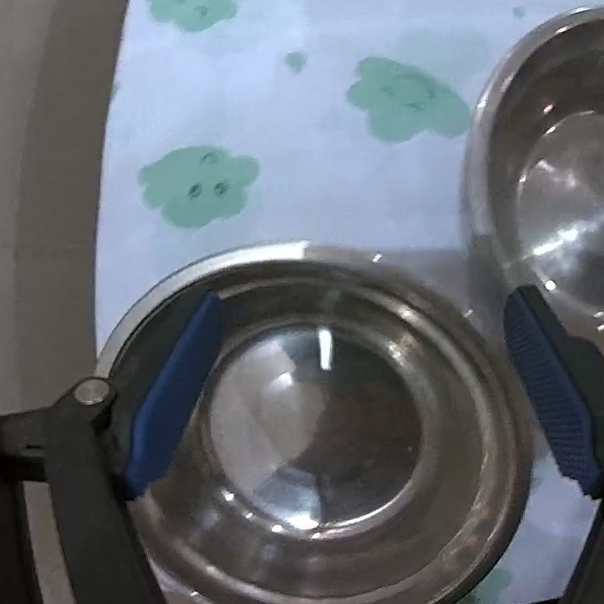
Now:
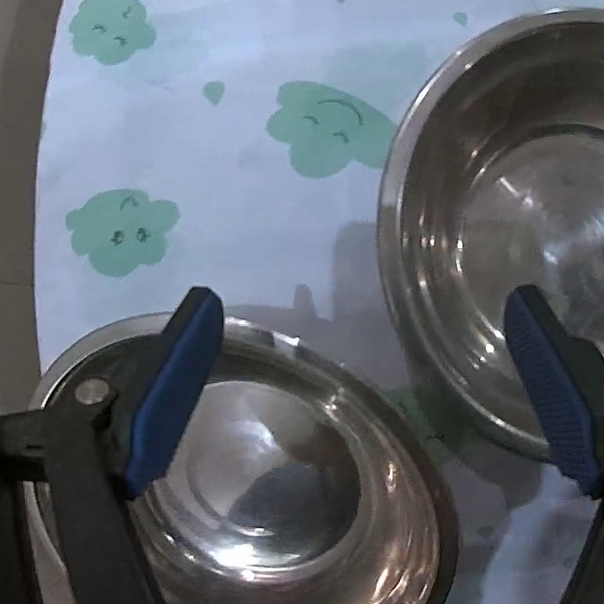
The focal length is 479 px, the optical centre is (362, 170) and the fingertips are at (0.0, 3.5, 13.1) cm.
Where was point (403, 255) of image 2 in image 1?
[479, 212]
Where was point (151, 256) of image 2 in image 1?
[228, 209]
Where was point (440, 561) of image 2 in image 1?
[511, 502]
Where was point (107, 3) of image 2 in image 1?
out of view
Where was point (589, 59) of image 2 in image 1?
out of view
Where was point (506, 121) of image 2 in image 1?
[558, 102]
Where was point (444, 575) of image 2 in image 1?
[512, 517]
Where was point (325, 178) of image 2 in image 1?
[399, 143]
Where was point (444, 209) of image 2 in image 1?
[508, 174]
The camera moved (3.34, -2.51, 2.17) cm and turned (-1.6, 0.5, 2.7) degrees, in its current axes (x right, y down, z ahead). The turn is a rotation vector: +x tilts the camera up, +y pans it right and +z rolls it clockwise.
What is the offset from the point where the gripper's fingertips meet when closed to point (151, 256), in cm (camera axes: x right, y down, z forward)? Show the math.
In image 1: (228, 209)
Lens distortion: too large to triangulate
Depth ≈ 21.5 cm
Right of the camera ≈ -10.3 cm
Down from the camera ≈ 4.2 cm
Offset = (right, down, depth) − fingertips = (-10.3, 4.2, 21.5) − (0.0, 3.5, 13.1) = (-10.3, 0.7, 8.4) cm
Between the fingers? no
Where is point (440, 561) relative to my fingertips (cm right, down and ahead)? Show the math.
In image 1: (511, 502)
Lens distortion: too large to triangulate
Depth ≈ 12.6 cm
Right of the camera ≈ 2.8 cm
Down from the camera ≈ 13.8 cm
Offset = (right, down, depth) − fingertips = (2.8, 13.8, 12.6) − (0.0, 3.5, 13.1) = (2.8, 10.3, -0.5) cm
Between the fingers? no
